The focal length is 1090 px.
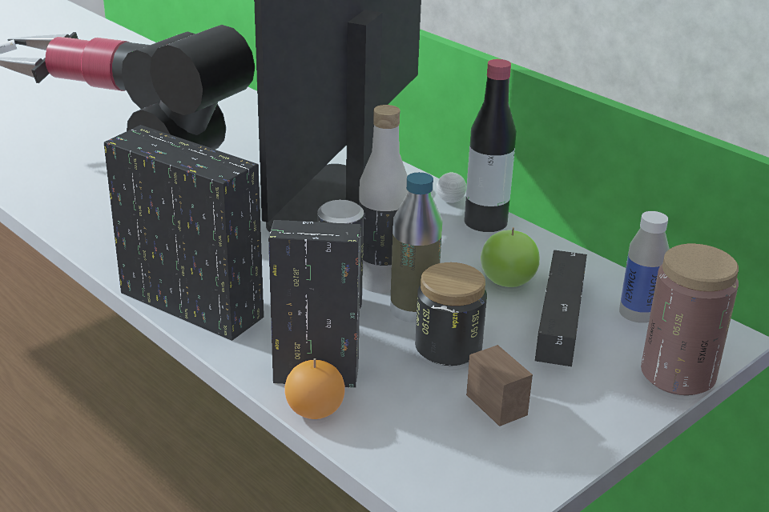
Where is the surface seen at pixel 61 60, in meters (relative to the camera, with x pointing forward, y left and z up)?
(1.503, 0.446, 0.270)

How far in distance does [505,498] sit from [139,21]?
1.694 m

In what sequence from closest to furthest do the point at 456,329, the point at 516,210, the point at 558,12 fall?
the point at 456,329, the point at 516,210, the point at 558,12

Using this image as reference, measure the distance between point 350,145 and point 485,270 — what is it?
10.07 inches

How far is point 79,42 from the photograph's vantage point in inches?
59.21

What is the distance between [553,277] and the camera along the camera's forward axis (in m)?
1.310

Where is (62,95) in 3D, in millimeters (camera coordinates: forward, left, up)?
(1843, 544, 272)

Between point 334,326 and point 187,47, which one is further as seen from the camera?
point 187,47

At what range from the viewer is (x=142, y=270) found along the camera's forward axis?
1281mm

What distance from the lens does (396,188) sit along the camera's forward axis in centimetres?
127.3

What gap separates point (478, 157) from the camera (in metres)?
1.429

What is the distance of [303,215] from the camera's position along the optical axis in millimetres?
1485

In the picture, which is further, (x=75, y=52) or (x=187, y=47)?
(x=75, y=52)

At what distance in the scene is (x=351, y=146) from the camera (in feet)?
4.729

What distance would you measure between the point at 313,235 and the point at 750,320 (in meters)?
0.705

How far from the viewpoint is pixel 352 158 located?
1449mm

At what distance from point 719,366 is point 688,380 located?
0.045m

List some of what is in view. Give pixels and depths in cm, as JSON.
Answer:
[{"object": "ball", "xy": [451, 187], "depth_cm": 152.2}, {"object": "bottle", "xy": [413, 244], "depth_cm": 123.4}]
